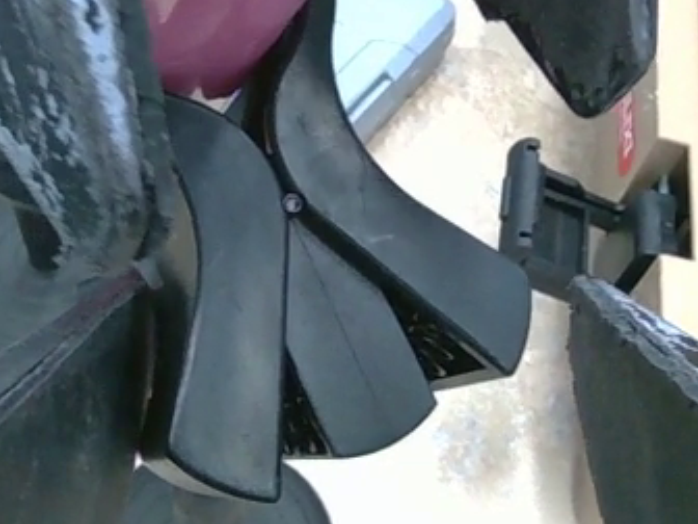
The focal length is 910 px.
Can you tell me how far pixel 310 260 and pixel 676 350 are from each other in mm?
48

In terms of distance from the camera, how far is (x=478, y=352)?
4.72 inches

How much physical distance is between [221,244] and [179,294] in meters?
0.010

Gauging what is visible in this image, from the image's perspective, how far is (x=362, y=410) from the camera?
119 mm

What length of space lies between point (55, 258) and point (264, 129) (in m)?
0.343

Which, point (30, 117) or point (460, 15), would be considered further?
point (460, 15)

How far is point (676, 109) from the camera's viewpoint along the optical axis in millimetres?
334

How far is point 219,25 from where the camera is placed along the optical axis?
0.324 feet

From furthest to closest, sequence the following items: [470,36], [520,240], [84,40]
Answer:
[470,36] → [520,240] → [84,40]

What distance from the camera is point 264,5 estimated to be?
0.097m

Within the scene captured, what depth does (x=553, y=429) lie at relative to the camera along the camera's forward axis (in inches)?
17.77

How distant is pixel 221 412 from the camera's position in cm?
11.3

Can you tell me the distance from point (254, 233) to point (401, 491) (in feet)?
1.097

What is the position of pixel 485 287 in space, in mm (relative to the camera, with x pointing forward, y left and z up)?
(121, -18, -3)

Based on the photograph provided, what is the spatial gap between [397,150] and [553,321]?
131 mm

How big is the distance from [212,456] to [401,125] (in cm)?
43.2

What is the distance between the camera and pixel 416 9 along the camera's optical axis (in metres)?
0.515

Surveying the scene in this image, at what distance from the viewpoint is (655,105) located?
0.337m

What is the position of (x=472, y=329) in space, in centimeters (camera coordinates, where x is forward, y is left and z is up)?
(11.9, -1.6, -0.9)

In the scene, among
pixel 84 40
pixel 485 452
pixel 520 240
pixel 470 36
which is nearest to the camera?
pixel 84 40

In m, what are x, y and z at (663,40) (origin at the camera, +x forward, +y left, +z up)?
(0.352, -0.126, 0.088)

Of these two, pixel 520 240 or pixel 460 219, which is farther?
pixel 460 219

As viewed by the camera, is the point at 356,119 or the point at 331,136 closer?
the point at 331,136
